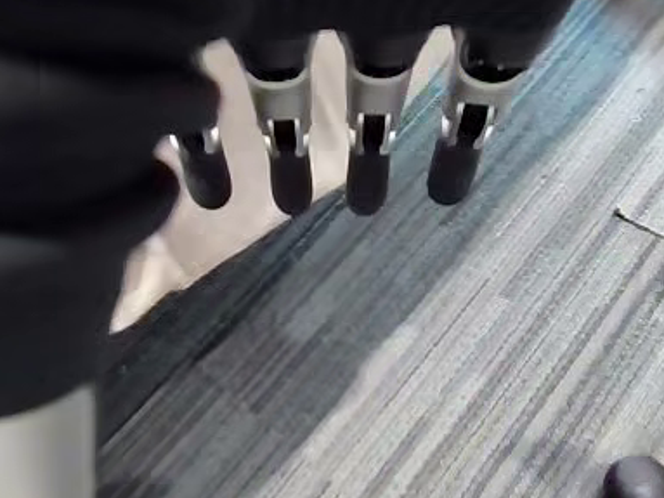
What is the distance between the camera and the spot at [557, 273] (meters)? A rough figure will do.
0.69 meters
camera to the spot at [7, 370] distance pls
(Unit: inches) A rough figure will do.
3 inches
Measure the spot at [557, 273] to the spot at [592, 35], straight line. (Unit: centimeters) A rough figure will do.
44 centimeters
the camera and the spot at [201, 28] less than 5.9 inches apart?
yes
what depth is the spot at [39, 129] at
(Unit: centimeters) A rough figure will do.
6 centimeters
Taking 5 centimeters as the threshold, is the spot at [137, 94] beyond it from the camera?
yes
